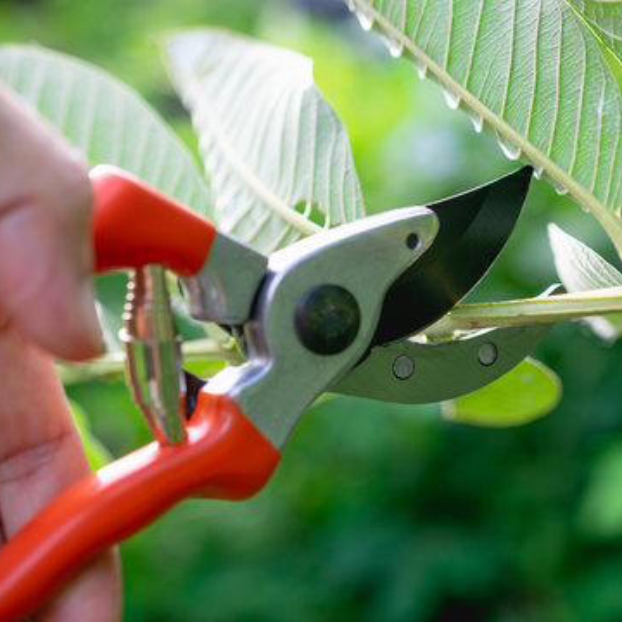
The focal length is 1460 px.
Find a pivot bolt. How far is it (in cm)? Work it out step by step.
Location: (327, 318)
Edges: (322, 353), (332, 285)
Span in the image = √((332 - 322)² + (353 - 285)²) = 69 px
Real span ≈ 1.6 cm
Depth = focal length × real span / span in the image = 1460 × 1.6 / 69 = 33.9 cm
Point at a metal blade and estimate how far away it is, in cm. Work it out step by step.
Location: (439, 365)
Edges: (330, 389), (552, 325)
Span in the image = √((552 - 330)² + (389 - 325)²) = 231 px
Real span ≈ 5.7 cm
Depth = focal length × real span / span in the image = 1460 × 5.7 / 231 = 36.0 cm
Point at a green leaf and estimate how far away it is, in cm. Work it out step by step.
Location: (102, 132)
Edges: (26, 45), (206, 215)
Span in the image = √((206 - 26)² + (215 - 45)²) = 248 px
Real span ≈ 7.2 cm
Depth = focal length × real span / span in the image = 1460 × 7.2 / 248 = 42.4 cm
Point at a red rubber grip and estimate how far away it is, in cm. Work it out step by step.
Location: (144, 227)
Edges: (95, 201), (204, 258)
Span in the image = √((204 - 95)² + (258 - 201)²) = 123 px
Real span ≈ 2.6 cm
Depth = focal length × real span / span in the image = 1460 × 2.6 / 123 = 30.9 cm
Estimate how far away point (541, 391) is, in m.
0.395
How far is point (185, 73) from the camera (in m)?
0.428
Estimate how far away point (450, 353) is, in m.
0.363
